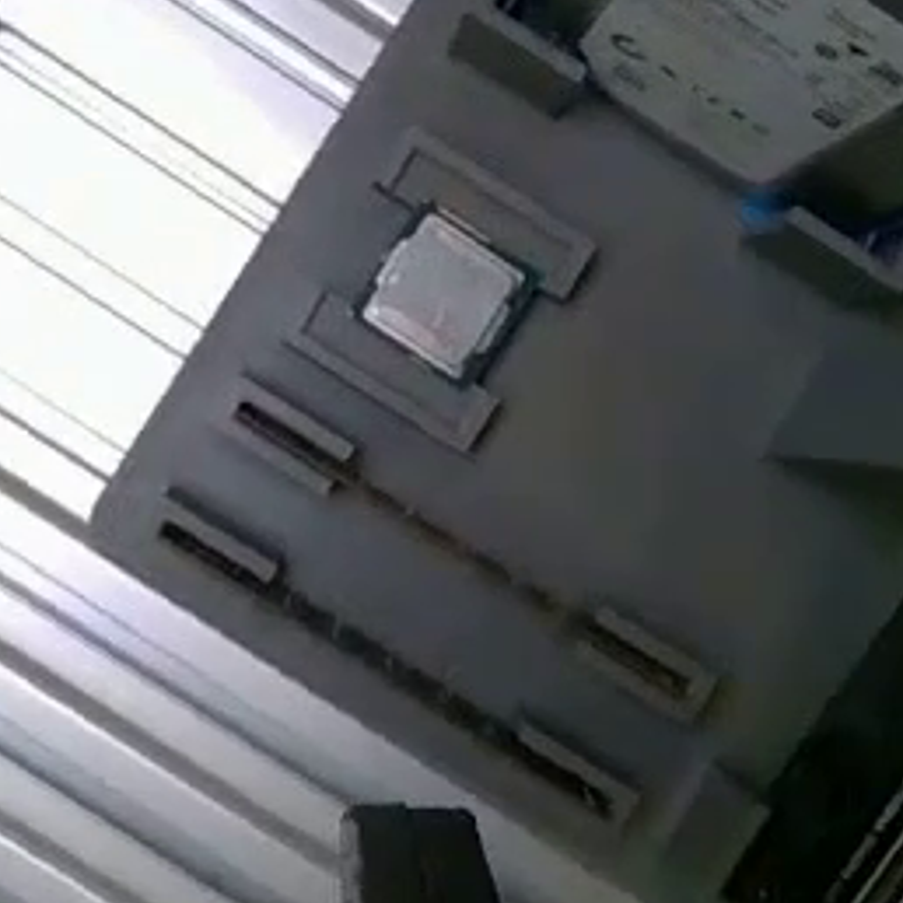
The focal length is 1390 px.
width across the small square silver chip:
3.6 centimetres.
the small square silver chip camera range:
35.4 centimetres.
